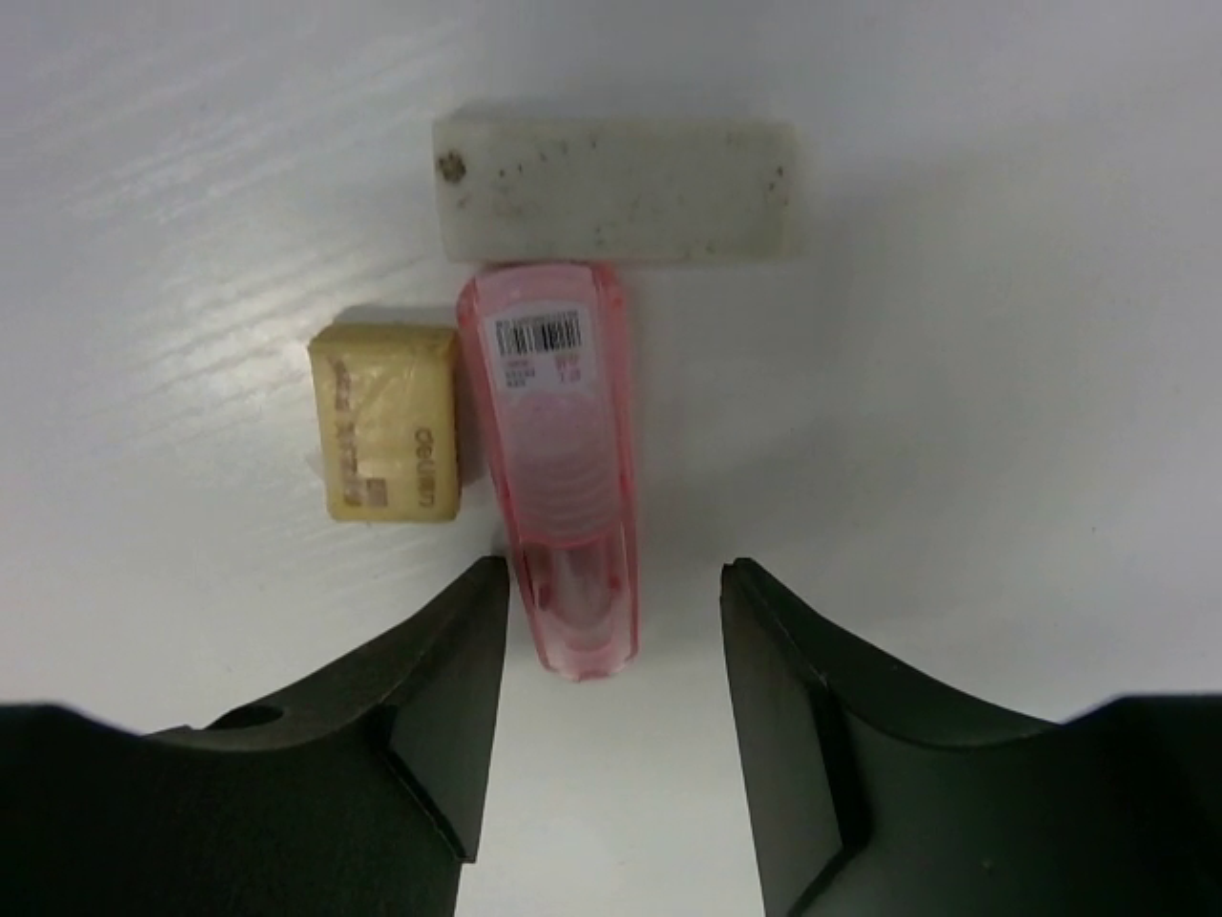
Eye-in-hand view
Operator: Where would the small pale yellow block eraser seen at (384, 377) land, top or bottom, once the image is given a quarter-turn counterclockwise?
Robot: Bottom
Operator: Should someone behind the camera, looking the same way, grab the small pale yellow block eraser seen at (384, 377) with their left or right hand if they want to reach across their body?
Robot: Right
